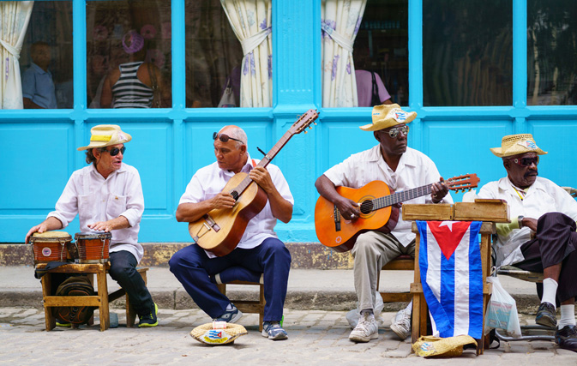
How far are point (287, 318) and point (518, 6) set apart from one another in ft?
13.1

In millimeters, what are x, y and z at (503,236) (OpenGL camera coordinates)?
(1542, -381, -5613)

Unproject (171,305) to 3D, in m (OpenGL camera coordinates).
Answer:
(-1.01, -1.05, -6.70)

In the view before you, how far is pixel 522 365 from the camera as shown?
445 cm

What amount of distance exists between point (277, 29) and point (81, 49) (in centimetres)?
207

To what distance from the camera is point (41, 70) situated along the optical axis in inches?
330

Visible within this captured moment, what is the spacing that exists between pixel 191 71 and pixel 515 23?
11.0 feet

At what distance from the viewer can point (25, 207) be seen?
8102mm

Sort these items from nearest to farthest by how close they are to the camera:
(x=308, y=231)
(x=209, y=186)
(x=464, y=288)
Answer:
(x=464, y=288) → (x=209, y=186) → (x=308, y=231)

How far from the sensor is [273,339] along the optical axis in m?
5.28

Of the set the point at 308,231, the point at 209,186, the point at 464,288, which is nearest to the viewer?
the point at 464,288

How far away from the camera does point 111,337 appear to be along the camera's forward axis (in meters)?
5.39

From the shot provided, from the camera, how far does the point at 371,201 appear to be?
5566 mm

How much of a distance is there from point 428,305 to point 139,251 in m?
2.36

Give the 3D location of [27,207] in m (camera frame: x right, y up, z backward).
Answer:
(-2.70, -0.25, -8.10)

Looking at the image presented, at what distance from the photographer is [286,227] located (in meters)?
7.80

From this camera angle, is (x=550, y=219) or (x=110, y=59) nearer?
(x=550, y=219)

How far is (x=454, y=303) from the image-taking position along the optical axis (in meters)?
4.84

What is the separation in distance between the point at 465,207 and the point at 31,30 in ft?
18.0

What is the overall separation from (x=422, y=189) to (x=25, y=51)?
5.04 m

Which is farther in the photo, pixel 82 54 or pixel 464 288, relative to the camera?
pixel 82 54

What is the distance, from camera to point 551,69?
7992 mm

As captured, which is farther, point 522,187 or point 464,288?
point 522,187
